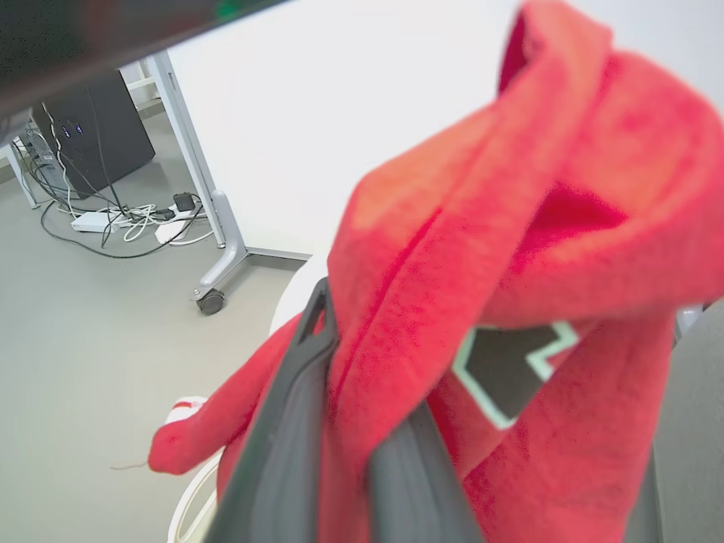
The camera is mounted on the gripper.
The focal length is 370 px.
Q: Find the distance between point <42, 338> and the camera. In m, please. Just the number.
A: 0.881
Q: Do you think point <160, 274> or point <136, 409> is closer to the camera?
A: point <136, 409>
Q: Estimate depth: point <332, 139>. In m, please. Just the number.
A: 0.689
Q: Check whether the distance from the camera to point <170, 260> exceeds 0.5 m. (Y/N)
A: Y
